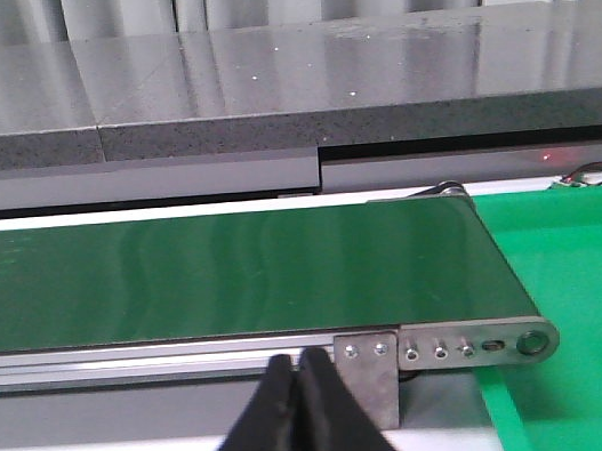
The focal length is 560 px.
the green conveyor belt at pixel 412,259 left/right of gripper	Right
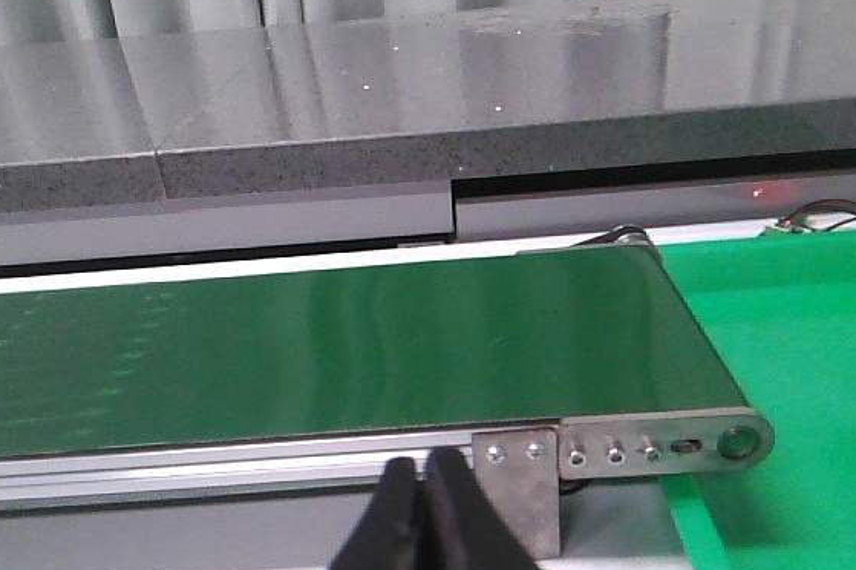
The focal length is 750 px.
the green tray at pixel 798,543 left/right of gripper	Right
